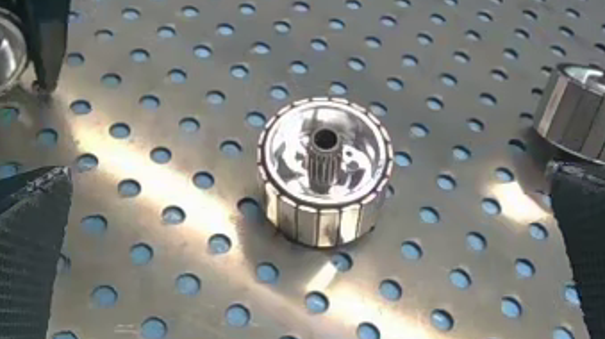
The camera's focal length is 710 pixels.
Q1. Determine whether the metal roller at (323, 148) is wider than 2cm.
A1. Yep

